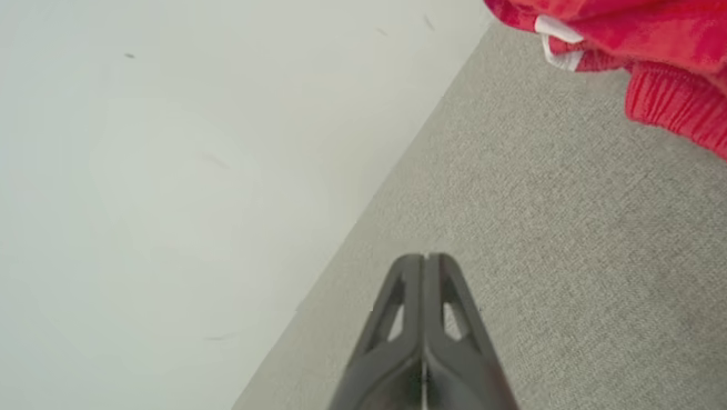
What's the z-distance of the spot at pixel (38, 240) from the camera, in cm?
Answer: That's 72.5 cm.
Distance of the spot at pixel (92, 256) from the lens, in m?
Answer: Somewhere near 0.740 m.
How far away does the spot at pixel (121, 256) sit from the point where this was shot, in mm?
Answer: Roughly 738 mm from the viewpoint.
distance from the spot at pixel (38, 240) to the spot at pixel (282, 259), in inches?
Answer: Roughly 11.5 in in a straight line.
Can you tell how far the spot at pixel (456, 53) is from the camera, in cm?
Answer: About 55.8 cm from the camera.
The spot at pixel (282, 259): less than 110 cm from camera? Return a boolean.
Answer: true
